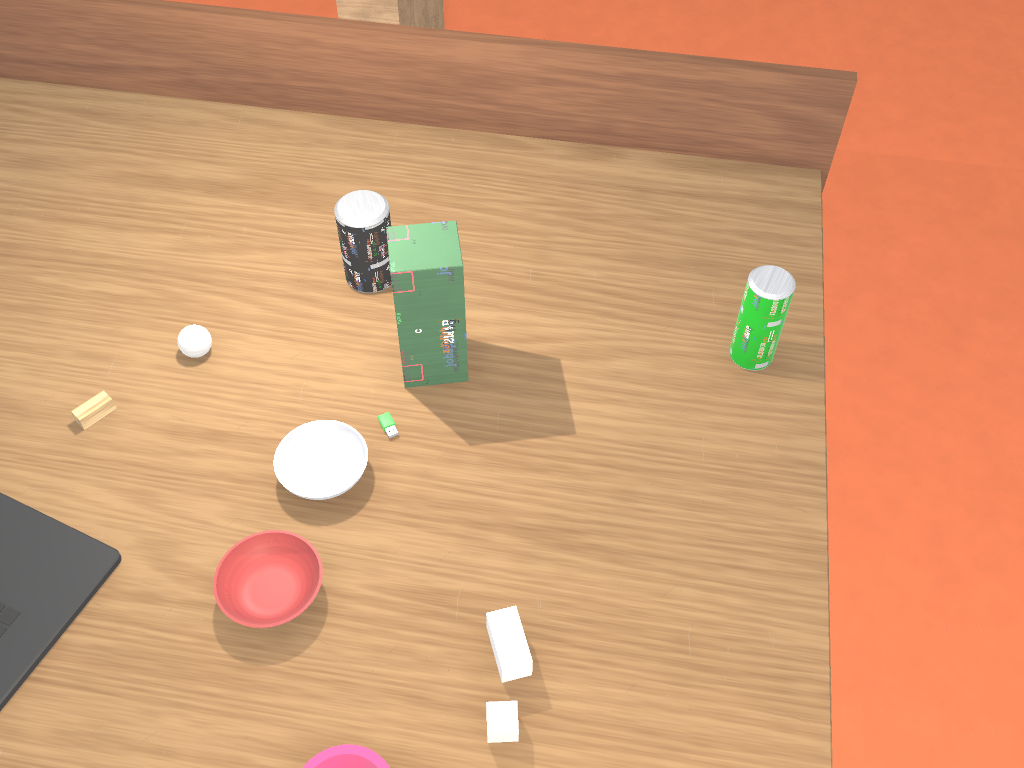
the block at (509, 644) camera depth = 101.3 centimetres.
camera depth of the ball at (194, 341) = 124.7 centimetres.
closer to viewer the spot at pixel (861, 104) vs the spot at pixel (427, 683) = The spot at pixel (427, 683).
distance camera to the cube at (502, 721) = 97.1 centimetres.
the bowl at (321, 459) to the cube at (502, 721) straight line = 37.1 centimetres.
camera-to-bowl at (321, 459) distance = 118.0 centimetres.
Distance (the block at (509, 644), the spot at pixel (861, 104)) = 203.3 centimetres.
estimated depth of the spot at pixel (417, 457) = 118.8 centimetres.
